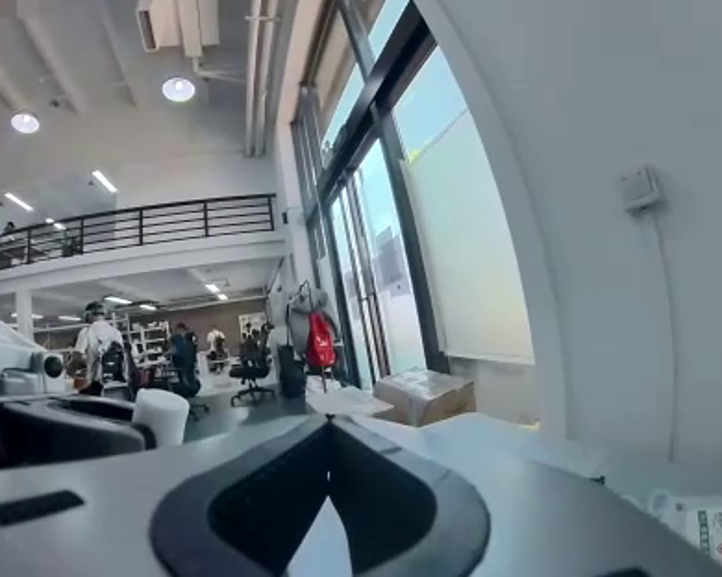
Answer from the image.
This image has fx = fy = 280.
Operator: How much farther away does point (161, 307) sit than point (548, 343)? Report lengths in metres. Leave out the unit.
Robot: 3.70
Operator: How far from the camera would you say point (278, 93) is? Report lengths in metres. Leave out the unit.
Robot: 3.58
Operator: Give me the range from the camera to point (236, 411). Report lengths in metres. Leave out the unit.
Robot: 3.24
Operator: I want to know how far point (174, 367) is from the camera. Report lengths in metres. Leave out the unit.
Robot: 3.18
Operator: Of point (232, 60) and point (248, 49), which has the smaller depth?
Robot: point (248, 49)
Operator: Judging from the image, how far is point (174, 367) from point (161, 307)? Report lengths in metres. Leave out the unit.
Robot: 1.83
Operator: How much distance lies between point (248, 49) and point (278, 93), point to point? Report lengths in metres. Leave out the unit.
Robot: 0.80
